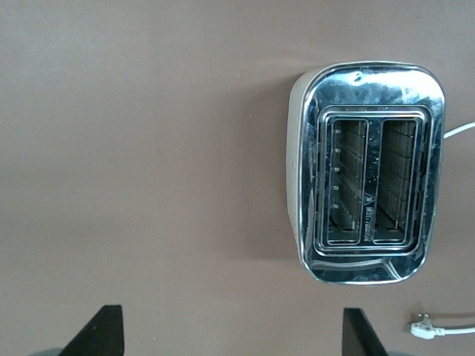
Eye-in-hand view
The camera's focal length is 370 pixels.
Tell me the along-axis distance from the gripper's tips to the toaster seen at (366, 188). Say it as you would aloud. Twenty-five centimetres
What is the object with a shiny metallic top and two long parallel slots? A toaster
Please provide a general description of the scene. A household appliance with a shiny chrome top and a pale body rests on a plain, greyish-beige surface, seen from above. A white cable leaves the frame on the right, and a white plug lies near the lower right corner. Two dark gripper fingers are visible along the bottom edge.
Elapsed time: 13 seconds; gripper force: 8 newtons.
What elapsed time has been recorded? 13 seconds
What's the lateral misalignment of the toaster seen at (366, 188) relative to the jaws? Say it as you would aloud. Right thirteen centimetres
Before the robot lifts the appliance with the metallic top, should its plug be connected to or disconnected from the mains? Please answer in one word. Disconnected
